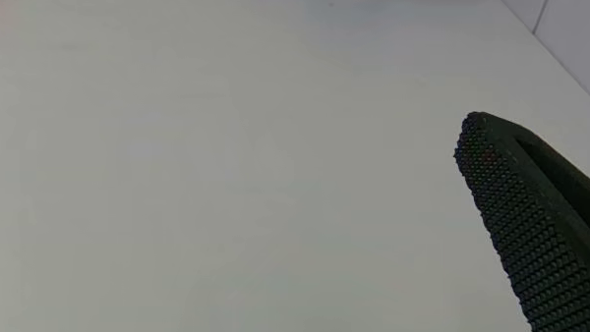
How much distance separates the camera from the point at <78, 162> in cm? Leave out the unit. 32.4
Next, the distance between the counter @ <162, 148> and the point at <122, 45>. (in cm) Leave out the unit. 11.7
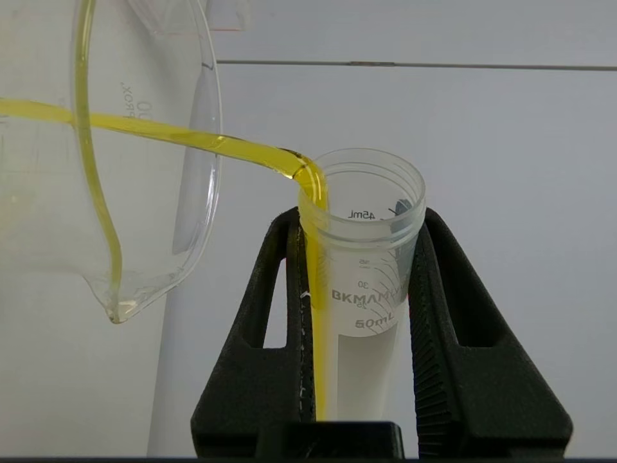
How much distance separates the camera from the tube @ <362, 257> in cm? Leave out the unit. 8.8
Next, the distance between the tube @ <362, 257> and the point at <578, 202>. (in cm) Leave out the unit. 36.4
